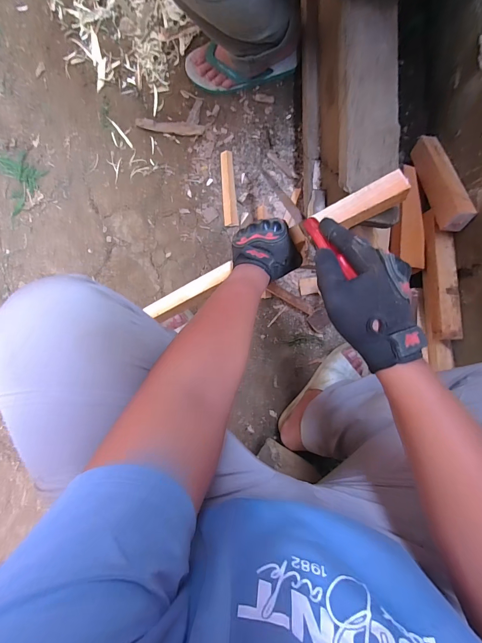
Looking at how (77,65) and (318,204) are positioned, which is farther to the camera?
(77,65)

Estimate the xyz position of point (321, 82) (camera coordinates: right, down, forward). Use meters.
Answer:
(0.172, -0.508, 0.657)

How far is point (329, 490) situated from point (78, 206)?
2.791 ft

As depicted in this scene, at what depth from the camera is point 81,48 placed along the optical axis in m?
0.750

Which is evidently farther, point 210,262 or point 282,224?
point 210,262

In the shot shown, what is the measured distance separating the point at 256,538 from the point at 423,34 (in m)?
1.035

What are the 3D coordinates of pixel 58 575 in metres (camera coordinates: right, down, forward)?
(-0.096, 0.134, 0.163)

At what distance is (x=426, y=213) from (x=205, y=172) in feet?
1.712

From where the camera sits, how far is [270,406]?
0.783m

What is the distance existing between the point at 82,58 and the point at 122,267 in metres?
0.511

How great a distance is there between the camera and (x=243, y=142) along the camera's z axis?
2.507 feet

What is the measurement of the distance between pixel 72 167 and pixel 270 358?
2.335ft

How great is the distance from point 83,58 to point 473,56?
856mm

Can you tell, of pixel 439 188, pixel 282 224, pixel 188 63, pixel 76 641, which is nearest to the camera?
pixel 76 641

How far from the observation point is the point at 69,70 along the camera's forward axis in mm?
761

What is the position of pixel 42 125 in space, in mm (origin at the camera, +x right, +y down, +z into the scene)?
(-514, -507, 800)

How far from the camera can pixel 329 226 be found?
14.55 inches

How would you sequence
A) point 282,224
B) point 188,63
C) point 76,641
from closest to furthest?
point 76,641 → point 282,224 → point 188,63

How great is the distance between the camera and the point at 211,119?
0.764 m

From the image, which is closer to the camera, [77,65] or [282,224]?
[282,224]

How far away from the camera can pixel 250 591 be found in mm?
224

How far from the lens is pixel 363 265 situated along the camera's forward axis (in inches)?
12.74

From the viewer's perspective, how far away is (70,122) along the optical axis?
2.606 ft
